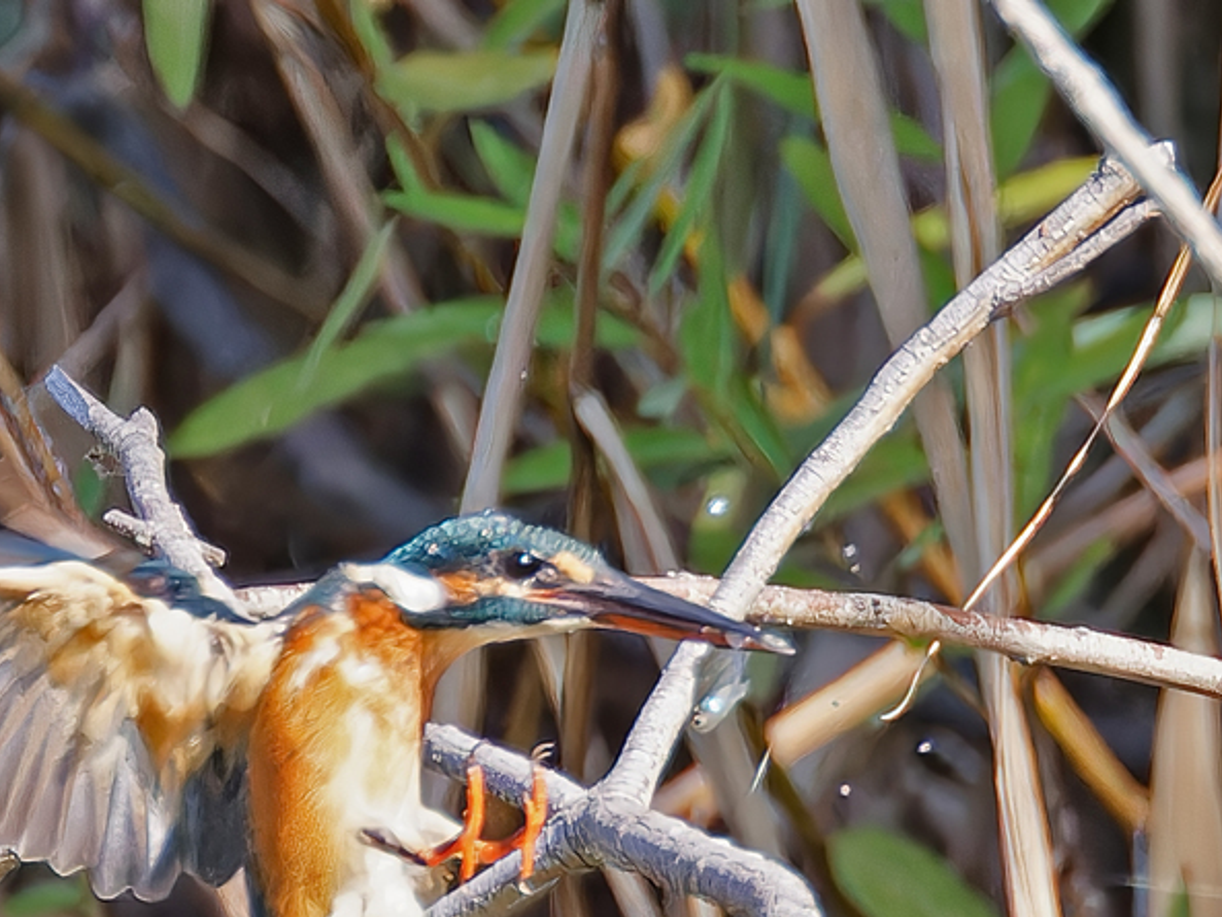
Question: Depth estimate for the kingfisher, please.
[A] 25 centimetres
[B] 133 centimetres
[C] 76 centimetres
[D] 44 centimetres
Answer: D

